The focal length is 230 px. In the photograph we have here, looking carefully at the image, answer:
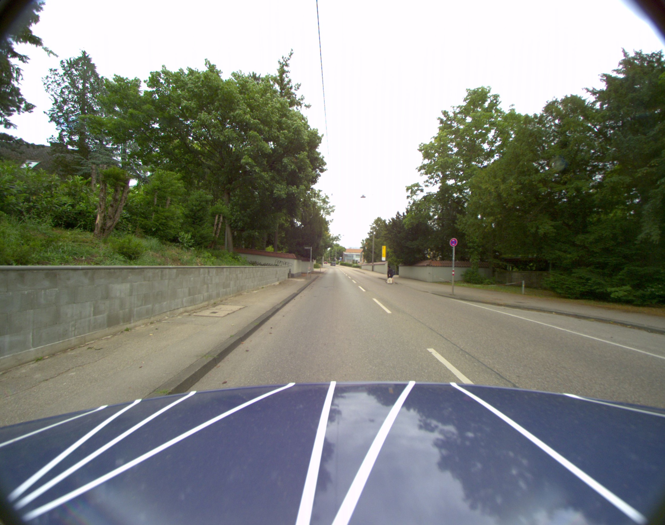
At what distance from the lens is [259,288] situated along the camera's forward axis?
487 inches

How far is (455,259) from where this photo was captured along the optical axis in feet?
75.2

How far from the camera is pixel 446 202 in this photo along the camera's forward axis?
70.1 ft

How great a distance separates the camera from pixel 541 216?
11.5 meters

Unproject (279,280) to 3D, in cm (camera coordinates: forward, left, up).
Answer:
(1677, 390, -114)

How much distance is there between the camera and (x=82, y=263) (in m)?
5.40

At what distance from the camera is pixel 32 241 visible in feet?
16.0

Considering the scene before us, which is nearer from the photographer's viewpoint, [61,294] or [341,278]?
[61,294]

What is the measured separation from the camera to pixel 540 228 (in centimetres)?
1084

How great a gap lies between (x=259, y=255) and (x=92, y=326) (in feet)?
59.1

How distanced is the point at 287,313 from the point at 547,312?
9248 mm

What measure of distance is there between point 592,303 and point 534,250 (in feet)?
12.3

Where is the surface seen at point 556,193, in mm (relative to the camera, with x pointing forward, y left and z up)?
(11857, -11291, 3639)

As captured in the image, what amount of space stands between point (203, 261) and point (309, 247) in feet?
44.4

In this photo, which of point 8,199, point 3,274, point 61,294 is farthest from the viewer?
point 8,199

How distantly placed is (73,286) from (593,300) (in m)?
17.5

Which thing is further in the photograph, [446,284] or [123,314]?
[446,284]

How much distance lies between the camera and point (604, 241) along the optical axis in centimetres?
1018

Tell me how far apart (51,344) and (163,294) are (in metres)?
2.17

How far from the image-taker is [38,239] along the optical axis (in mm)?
5376

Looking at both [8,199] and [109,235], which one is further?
[109,235]

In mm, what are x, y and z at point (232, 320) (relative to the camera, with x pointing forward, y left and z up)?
(6207, 2700, -1469)

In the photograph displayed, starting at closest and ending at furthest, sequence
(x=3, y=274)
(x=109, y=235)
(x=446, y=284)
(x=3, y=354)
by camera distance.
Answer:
(x=3, y=354), (x=3, y=274), (x=109, y=235), (x=446, y=284)
